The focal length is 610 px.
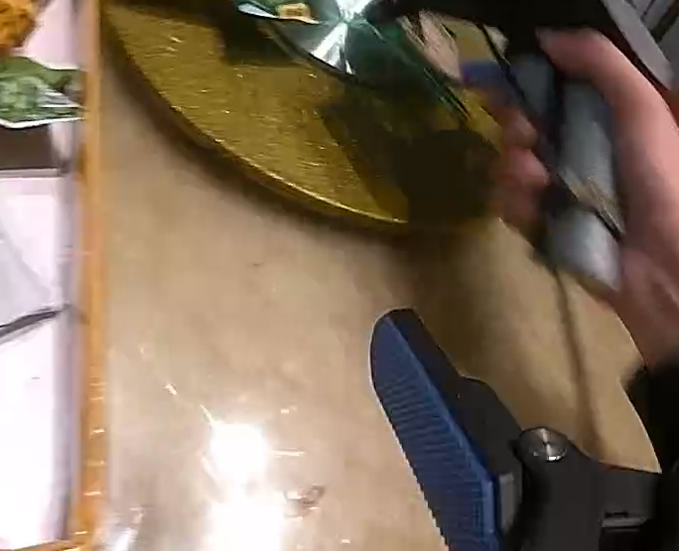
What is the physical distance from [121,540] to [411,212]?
8.49 inches

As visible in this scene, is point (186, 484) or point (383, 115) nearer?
point (186, 484)

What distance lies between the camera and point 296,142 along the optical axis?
0.314 metres

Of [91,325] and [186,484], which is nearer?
[91,325]

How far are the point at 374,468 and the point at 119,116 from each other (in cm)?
21.3

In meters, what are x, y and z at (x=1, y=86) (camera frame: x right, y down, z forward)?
(-0.119, -0.066, 0.185)

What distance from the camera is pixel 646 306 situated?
24.3 cm

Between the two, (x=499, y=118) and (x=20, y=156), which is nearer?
(x=20, y=156)

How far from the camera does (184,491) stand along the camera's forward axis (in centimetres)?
21.5

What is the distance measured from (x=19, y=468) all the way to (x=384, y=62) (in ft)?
1.047

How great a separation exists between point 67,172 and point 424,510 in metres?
0.211

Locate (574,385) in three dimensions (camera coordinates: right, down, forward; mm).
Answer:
(143, 69, 346)

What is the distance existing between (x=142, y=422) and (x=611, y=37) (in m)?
0.253

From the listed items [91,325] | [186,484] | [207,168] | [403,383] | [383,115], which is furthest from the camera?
[383,115]

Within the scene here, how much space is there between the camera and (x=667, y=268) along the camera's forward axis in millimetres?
232

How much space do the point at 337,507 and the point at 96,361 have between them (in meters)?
0.133

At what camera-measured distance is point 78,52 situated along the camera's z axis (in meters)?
0.235

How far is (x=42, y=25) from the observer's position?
0.822 feet

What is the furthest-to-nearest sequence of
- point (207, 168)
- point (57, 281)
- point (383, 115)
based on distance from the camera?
point (383, 115) > point (207, 168) > point (57, 281)

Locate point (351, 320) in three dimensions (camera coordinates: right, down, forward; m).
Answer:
(0.006, 0.021, 0.295)

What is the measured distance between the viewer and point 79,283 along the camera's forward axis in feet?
0.591

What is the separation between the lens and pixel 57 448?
16.8cm

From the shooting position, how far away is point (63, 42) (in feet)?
0.816
